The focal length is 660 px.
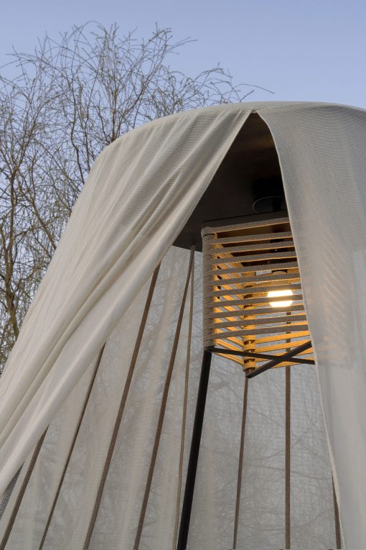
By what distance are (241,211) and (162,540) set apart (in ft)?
4.97

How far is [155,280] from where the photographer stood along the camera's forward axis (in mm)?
2918

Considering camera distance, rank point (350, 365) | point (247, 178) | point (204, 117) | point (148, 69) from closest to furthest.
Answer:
point (350, 365)
point (204, 117)
point (247, 178)
point (148, 69)

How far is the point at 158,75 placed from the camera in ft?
13.1

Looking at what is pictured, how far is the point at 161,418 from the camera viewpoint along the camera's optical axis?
10.0 ft

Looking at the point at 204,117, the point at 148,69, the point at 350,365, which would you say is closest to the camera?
the point at 350,365

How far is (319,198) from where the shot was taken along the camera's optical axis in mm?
1701

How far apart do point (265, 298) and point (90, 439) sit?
107 centimetres

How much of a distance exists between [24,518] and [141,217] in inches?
63.3

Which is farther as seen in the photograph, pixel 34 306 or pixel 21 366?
pixel 34 306

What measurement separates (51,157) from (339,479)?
9.78 feet

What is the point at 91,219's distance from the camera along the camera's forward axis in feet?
6.58

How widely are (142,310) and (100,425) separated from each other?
54 cm

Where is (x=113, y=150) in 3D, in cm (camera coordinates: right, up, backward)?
(-23, 41, -217)

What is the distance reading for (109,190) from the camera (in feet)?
6.62

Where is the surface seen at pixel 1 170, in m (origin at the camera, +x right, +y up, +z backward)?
(-1.09, 0.63, -3.96)

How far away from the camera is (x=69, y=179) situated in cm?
388

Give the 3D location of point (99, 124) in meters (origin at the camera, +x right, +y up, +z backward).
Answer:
(-0.50, 0.90, -3.93)

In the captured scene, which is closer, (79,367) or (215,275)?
(79,367)

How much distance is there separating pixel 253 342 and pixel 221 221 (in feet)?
2.09

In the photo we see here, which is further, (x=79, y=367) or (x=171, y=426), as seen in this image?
(x=171, y=426)

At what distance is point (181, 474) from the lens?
3021 mm

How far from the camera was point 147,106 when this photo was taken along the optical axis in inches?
156
